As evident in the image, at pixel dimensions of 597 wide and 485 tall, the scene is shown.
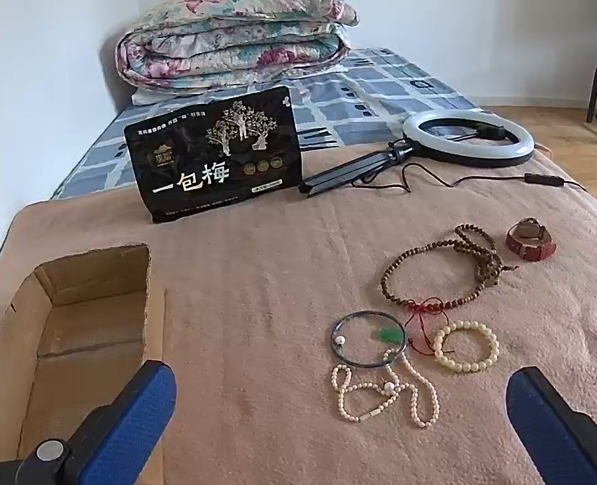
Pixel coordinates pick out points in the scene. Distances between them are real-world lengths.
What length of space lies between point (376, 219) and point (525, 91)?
5.980ft

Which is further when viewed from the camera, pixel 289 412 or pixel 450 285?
pixel 450 285

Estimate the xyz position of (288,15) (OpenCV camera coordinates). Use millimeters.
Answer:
(-43, -667, 1044)

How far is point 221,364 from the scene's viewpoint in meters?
0.355

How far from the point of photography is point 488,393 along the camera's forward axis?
295 millimetres

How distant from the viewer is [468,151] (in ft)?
1.969

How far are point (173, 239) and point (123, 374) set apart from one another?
0.223 metres

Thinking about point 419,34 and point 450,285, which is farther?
point 419,34

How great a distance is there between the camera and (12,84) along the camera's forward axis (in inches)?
23.27

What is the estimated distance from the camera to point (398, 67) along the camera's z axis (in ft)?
4.146

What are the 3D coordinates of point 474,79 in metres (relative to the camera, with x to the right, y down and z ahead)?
(0.843, -0.811, 1.717)

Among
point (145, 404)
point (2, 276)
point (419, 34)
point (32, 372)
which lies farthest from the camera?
point (419, 34)

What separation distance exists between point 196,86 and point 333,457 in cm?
113.3

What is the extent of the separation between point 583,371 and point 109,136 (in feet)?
3.668

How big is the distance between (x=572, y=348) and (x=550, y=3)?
2.005 metres

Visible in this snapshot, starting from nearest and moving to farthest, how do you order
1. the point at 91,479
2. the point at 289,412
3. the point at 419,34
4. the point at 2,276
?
the point at 91,479 < the point at 289,412 < the point at 2,276 < the point at 419,34

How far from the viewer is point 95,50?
0.982 meters

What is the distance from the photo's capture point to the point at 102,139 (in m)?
0.975

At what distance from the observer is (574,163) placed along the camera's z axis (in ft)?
4.186

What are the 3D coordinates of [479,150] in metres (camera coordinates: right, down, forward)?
(0.293, -0.153, 0.595)

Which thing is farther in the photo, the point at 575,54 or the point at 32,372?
the point at 575,54

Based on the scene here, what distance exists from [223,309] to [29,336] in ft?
0.757

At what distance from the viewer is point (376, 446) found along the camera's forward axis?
0.903 ft
